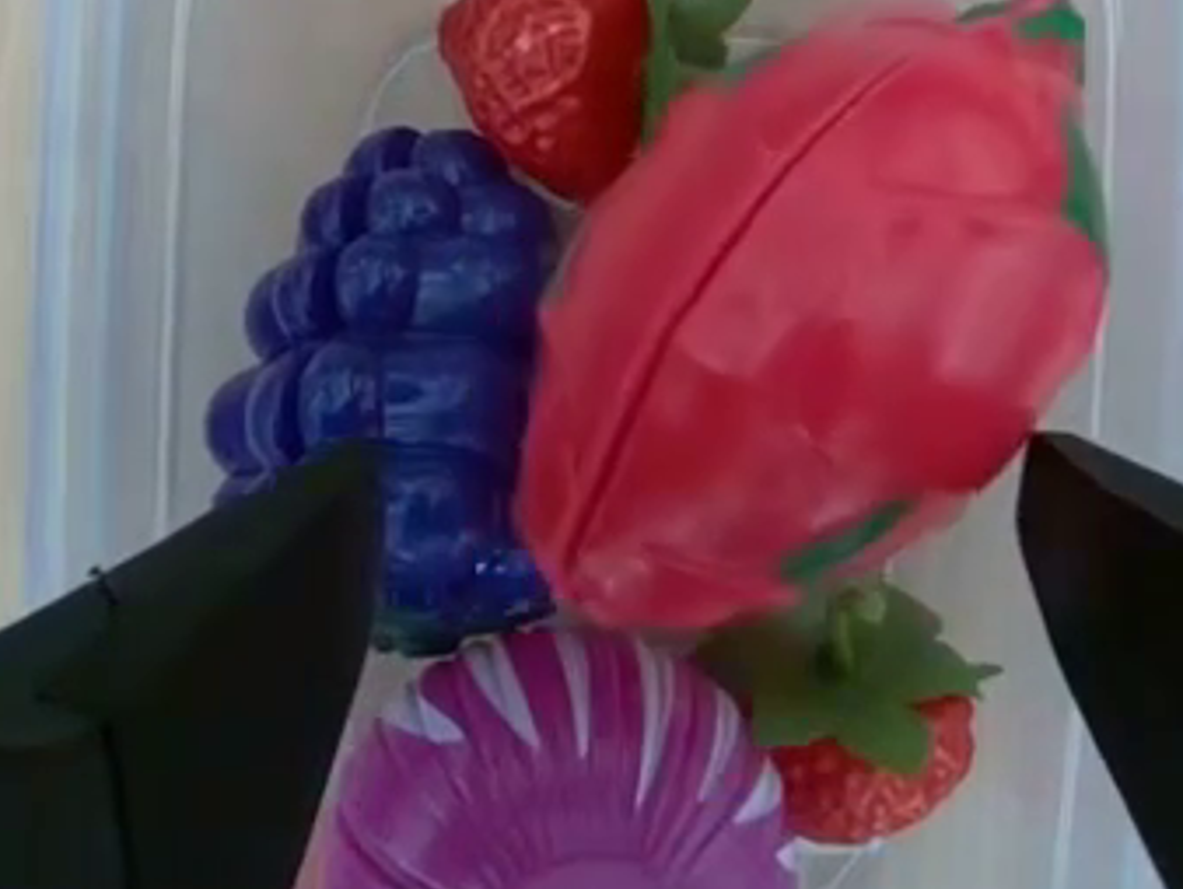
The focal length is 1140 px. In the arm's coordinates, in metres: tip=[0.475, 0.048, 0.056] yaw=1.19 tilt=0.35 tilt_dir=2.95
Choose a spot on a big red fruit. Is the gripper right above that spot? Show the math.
Big red fruit: at (813, 320)
Going straight down, the gripper lands at: (699, 480)
Offset right in the image ≈ 0.009 m
Offset up in the image ≈ 0.017 m
Image right, in the arm's axes = (cos(yaw), sin(yaw)) = (cos(1.19), sin(1.19)) = (0.372, 0.928)
Image up, in the arm's axes = (-sin(yaw), cos(yaw)) = (-0.928, 0.372)
Move = offset right × image right + offset up × image up = 0.009 × (0.372, 0.928) + 0.017 × (-0.928, 0.372) = (-0.012, 0.015) m
New position = tip + move = (0.475, 0.048) + (-0.012, 0.015) = (0.463, 0.063) m
Length of the move = √((-0.012)² + 0.015²) = 0.019 m
Lined up (within 0.02 m)? 0.019 < 0.02, so yes
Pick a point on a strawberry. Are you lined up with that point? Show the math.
Strawberry: at (558, 57)
Going straight down, the gripper lands at: (699, 480)
Offset right in the image ≈ -0.016 m
Offset up in the image ≈ 0.046 m
Image right, in the arm's axes = (cos(yaw), sin(yaw)) = (cos(1.19), sin(1.19)) = (0.372, 0.928)
Image up, in the arm's axes = (-sin(yaw), cos(yaw)) = (-0.928, 0.372)
Move = offset right × image right + offset up × image up = -0.016 × (0.372, 0.928) + 0.046 × (-0.928, 0.372) = (-0.049, 0.002) m
New position = tip + move = (0.475, 0.048) + (-0.049, 0.002) = (0.426, 0.050) m
Length of the move = √((-0.049)² + 0.002²) = 0.049 m
Lined up (within 0.02 m)? 0.049 ≥ 0.02, so no
